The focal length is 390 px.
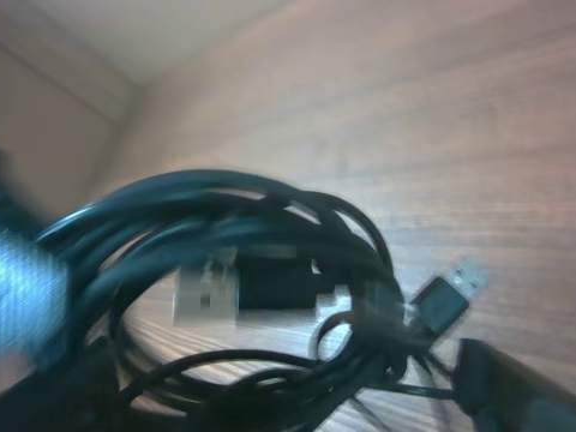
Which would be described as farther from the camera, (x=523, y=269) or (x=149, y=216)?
(x=523, y=269)

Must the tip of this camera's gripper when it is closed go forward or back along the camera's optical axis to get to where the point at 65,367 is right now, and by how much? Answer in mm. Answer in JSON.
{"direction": "back", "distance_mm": 21}

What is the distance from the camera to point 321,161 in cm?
39.2

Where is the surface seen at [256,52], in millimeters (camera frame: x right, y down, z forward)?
(-49, -252, 596)

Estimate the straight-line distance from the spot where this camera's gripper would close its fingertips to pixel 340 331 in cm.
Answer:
20.9

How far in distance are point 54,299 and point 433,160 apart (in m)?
0.29

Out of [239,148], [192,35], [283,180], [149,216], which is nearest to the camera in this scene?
[149,216]

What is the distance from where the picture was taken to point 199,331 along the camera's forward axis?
39.4 centimetres

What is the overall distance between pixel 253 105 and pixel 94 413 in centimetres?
48.2

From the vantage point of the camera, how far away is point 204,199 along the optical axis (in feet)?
0.37

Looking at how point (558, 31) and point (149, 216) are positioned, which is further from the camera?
point (558, 31)

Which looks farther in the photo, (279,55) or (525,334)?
(279,55)

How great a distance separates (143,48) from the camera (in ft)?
2.58

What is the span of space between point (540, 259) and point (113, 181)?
69.9 centimetres

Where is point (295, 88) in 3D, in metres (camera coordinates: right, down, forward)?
(0.010, -0.158, 0.481)

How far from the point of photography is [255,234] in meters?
0.11

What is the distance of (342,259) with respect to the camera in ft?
0.40

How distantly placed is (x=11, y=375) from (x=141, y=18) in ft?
2.17

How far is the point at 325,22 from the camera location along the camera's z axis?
19.94 inches

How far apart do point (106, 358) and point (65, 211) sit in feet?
2.66

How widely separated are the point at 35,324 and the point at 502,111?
315mm

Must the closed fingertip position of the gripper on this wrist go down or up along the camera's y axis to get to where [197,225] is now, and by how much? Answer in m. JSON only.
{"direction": "up", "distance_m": 0.032}

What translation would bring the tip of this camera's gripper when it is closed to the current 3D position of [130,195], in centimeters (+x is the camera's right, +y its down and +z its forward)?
(-4.4, -4.0, 1.2)

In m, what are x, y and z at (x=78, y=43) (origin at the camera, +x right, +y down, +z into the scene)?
(-0.437, -0.360, 0.809)

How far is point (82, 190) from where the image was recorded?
2.663 feet

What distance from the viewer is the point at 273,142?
46.1 cm

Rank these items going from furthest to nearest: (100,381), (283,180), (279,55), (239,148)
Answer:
(279,55) → (239,148) → (283,180) → (100,381)
